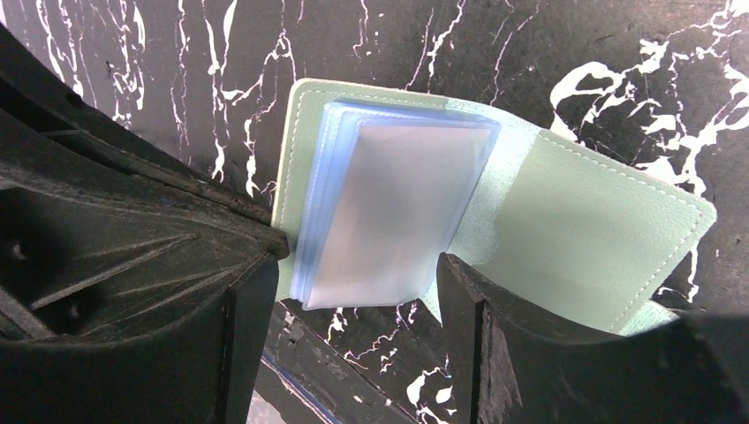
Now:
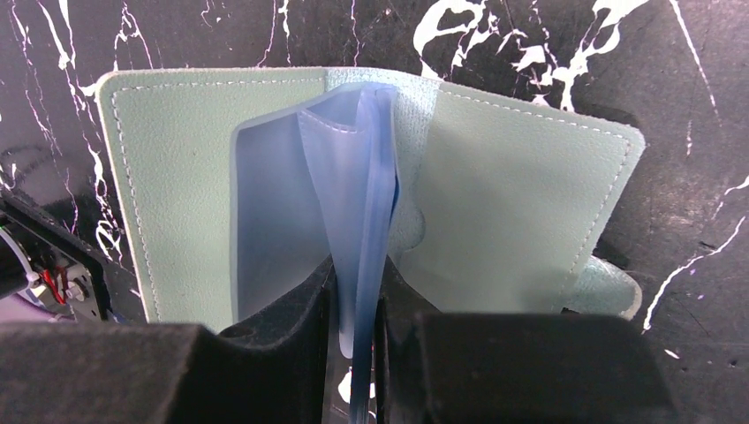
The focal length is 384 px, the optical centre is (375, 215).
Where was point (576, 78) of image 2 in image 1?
[703, 147]
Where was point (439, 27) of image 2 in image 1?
[577, 88]
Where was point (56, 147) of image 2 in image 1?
[185, 138]
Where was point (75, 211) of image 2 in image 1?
hidden
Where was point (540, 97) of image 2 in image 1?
[663, 158]
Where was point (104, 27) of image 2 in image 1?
[259, 46]
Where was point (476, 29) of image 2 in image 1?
[613, 94]
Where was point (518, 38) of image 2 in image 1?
[651, 106]
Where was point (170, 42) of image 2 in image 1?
[317, 66]
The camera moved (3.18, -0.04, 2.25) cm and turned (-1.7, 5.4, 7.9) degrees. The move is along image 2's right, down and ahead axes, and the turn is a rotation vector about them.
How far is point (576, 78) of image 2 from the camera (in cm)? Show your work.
In image 1: (703, 147)
Lens distortion: small
With the camera's turn undone = (703, 147) rotated by (1.7, -5.4, -7.9) degrees = (635, 101)
Parallax in x = 635 - 576 = 59 px
Pixels from centre = 635 - 375 = 260 px
Depth = (focal length * move right - pixels from centre * move ahead) / parallax = (384 * 3.18 - 260 * 2.25) / 59 = (1221.12 - 585) / 59 = 636.12 / 59 = 10.8 cm
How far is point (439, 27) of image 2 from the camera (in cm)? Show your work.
In image 1: (577, 88)
Lens distortion: small
With the camera's turn undone = (577, 88) rotated by (1.7, -5.4, -7.9) degrees = (516, 57)
Parallax in x = 516 - 439 = 77 px
Pixels from centre = 516 - 375 = 141 px
Depth = (focal length * move right - pixels from centre * move ahead) / parallax = (384 * 3.18 - 141 * 2.25) / 77 = (1221.12 - 317.25) / 77 = 903.87 / 77 = 11.7 cm
